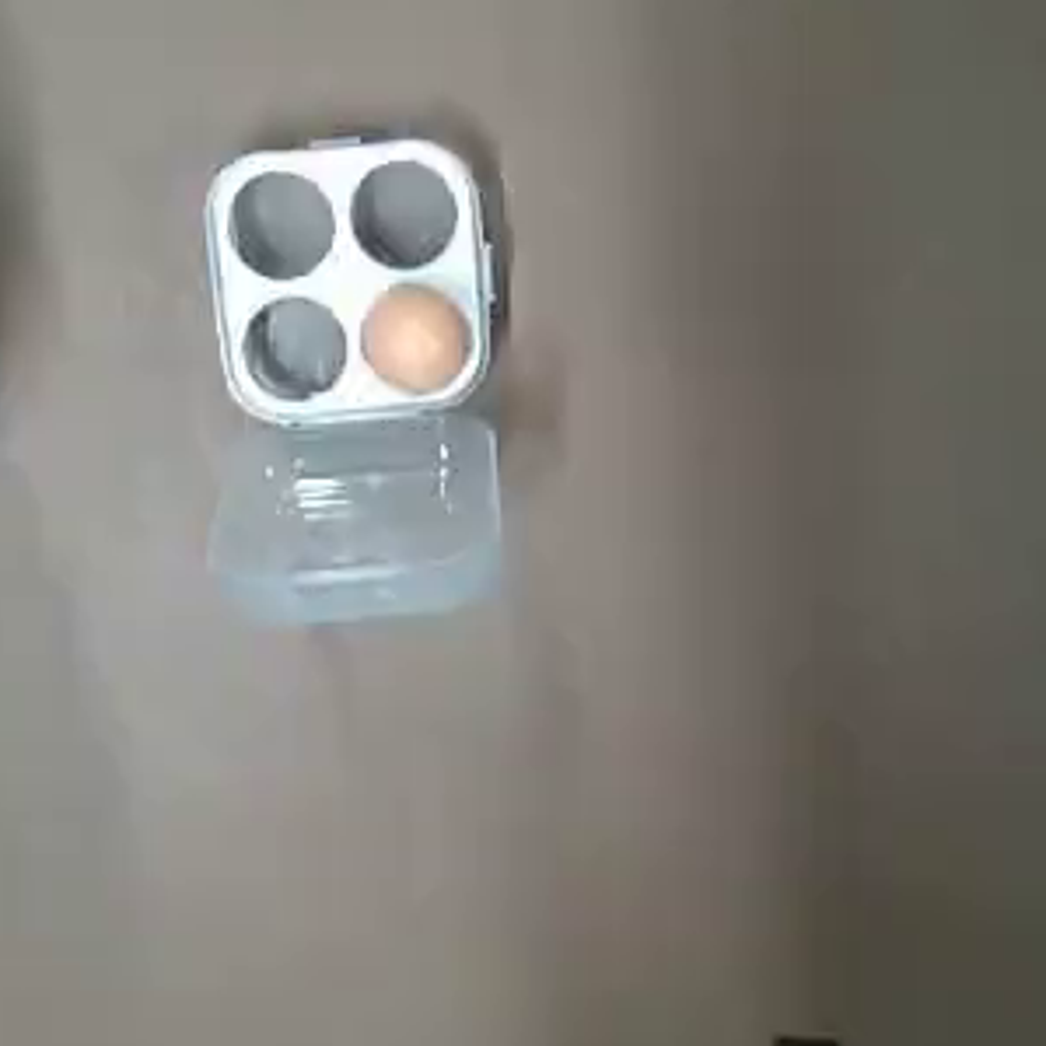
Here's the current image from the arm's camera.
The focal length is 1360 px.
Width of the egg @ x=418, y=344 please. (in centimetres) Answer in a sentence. Measured across, the egg @ x=418, y=344 comes to 4.1 cm.
